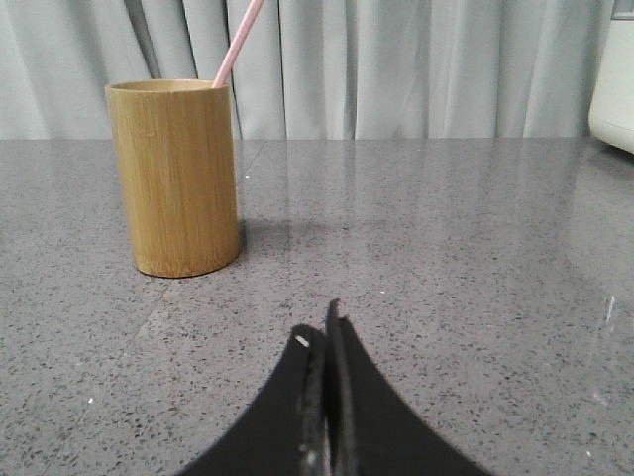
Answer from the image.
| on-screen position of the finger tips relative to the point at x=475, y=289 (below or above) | below |
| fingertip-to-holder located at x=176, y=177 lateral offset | left by 9.5 centimetres |
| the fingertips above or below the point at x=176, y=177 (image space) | below |
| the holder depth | 32.2 centimetres |
